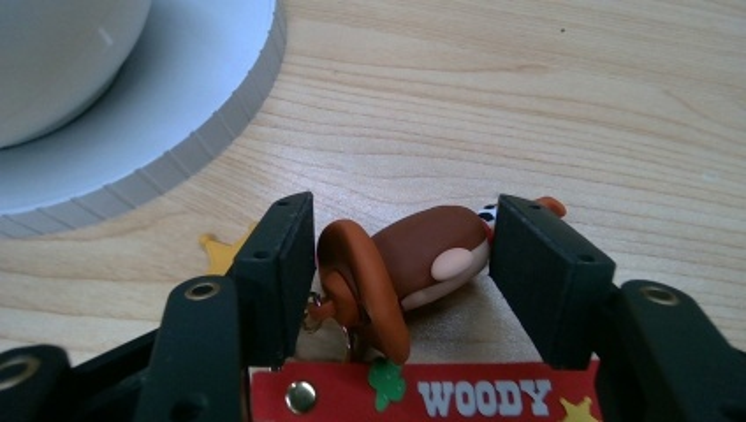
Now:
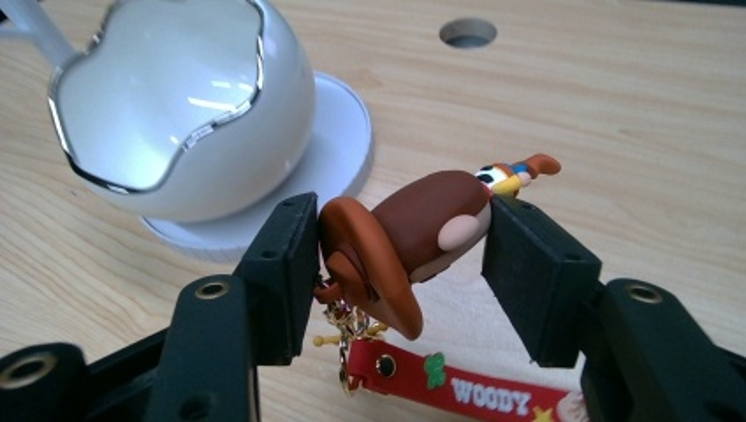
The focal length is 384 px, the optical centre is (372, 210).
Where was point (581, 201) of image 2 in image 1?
[611, 89]
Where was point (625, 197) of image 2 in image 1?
[673, 80]
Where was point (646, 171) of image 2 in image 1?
[697, 40]
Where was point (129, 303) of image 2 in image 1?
out of view
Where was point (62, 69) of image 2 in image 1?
out of view
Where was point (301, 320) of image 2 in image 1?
on the gripper
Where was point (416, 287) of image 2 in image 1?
hidden
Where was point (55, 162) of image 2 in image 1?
out of view
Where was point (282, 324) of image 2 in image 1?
on the gripper
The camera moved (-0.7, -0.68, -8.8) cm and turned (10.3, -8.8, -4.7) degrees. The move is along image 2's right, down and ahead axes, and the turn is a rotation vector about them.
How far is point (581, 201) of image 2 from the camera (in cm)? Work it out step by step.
In image 1: (611, 89)
Lens distortion: small
Corrected for the turn = (611, 89) rotated by (-10.3, 8.8, 4.7) degrees = (698, 176)
Parallax in x = 698 − 581 = 117 px
Pixels from centre = 698 − 372 = 326 px
Depth = (focal length × move right − pixels from centre × move ahead) ÷ parallax = (384 × (-0.7) − 326 × (-8.8)) ÷ 117 = (-268.8 − (-2868.8)) ÷ 117 = 2600 ÷ 117 = 22.2 cm
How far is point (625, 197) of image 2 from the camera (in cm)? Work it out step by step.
In image 1: (673, 80)
Lens distortion: small
Corrected for the turn = (673, 80) rotated by (-10.3, 8.8, 4.7) degrees = (774, 170)
Parallax in x = 774 − 625 = 149 px
Pixels from centre = 774 − 372 = 402 px
Depth = (focal length × move right − pixels from centre × move ahead) ÷ parallax = (384 × (-0.7) − 402 × (-8.8)) ÷ 149 = (-268.8 − (-3537.6)) ÷ 149 = 3268.8 ÷ 149 = 21.9 cm
